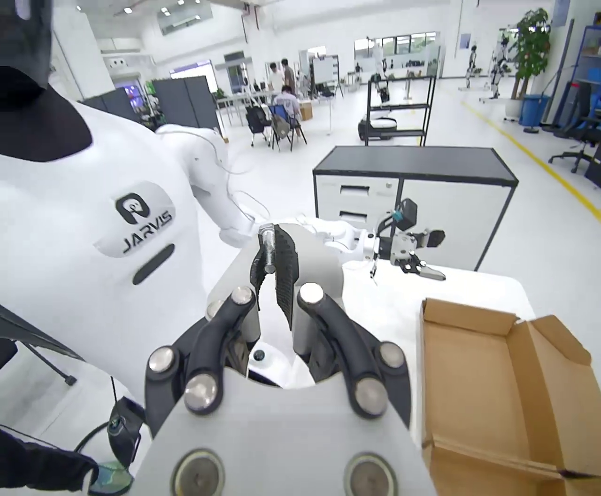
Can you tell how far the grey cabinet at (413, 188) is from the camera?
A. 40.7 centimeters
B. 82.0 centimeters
B
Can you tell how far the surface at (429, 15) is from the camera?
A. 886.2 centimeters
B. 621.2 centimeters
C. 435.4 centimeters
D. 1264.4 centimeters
C
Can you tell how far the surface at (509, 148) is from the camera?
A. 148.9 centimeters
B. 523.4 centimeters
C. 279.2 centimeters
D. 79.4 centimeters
C
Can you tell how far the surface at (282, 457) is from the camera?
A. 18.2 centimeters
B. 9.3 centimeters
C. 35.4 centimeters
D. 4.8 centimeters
D
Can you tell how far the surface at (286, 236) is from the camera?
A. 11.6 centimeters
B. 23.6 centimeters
A
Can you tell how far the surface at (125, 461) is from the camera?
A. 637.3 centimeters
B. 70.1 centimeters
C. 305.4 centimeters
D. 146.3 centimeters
B
